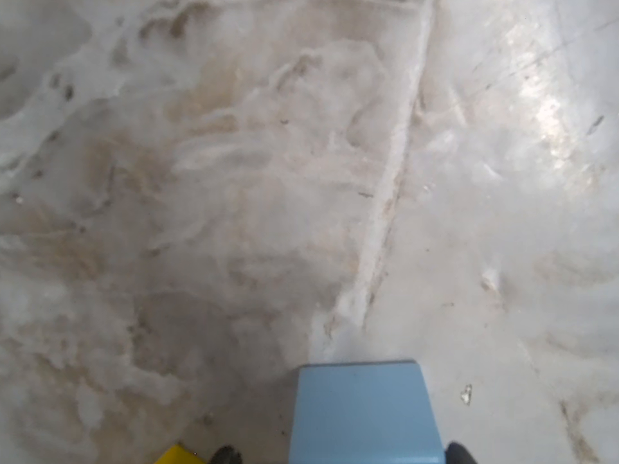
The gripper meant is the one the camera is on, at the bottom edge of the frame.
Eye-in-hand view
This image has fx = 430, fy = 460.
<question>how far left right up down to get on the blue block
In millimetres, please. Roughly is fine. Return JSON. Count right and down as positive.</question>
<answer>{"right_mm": 4, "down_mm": -12}</answer>
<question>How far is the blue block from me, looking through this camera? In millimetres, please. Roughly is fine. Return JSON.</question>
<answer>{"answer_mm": 86}</answer>
